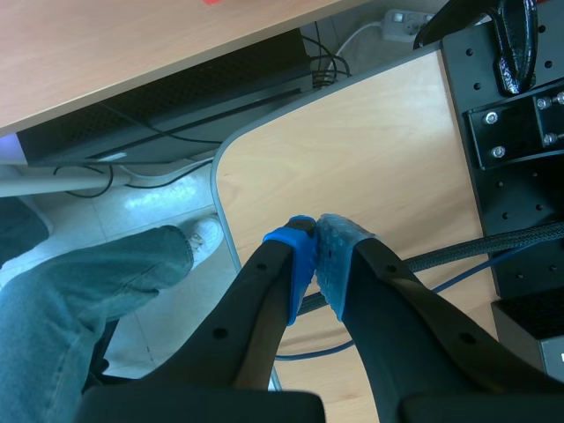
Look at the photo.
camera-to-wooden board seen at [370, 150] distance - 33 centimeters
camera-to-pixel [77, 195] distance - 112 centimeters
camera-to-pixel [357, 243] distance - 10 centimeters
